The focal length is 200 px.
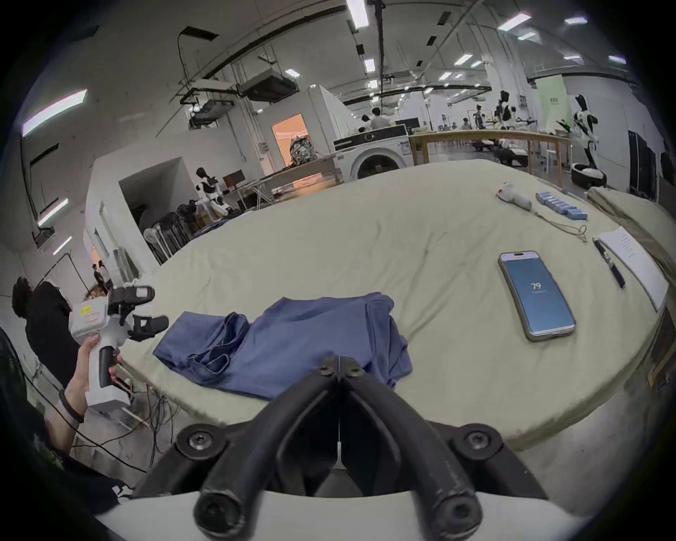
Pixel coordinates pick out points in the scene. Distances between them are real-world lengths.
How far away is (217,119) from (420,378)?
7714 millimetres

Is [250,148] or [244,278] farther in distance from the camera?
[250,148]

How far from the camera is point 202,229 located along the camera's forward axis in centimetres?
121.8

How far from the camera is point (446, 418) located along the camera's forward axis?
12.5 centimetres

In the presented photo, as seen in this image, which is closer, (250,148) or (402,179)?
(402,179)

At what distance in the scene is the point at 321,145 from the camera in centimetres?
557.9

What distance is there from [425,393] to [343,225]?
0.44 meters

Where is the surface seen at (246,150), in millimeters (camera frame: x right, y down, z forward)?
(-2926, -3823, 5233)

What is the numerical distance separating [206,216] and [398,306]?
557.8cm

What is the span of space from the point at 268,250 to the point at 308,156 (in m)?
1.51

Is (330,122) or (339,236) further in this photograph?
(330,122)

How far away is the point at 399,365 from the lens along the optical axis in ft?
0.59

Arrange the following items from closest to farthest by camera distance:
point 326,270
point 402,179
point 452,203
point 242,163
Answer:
point 326,270
point 452,203
point 402,179
point 242,163

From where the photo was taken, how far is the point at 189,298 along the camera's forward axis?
18.65 inches

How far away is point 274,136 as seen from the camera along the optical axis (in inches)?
216.93

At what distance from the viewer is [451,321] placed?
0.20 metres

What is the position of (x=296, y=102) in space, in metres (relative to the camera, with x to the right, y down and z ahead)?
(-1.307, -5.282, 4.747)

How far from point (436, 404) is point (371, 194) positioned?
2.269ft

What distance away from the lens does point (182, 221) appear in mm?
4034

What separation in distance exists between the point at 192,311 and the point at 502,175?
1113mm

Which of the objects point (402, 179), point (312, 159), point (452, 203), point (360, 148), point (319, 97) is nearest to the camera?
point (452, 203)

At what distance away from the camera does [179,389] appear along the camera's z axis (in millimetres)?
220

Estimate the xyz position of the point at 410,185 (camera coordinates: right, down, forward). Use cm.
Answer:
(26.8, -31.3, 66.6)
